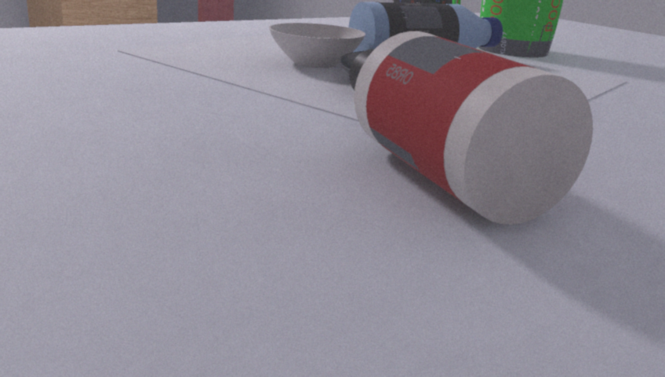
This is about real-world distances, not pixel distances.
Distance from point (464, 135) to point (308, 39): 29.8 centimeters
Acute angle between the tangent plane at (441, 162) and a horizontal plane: 76°
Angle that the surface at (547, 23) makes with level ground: 87°
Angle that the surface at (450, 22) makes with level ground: 61°
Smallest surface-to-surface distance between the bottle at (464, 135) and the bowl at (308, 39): 14.3 centimeters
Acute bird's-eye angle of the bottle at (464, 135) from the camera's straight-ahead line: 25°
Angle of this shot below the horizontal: 22°
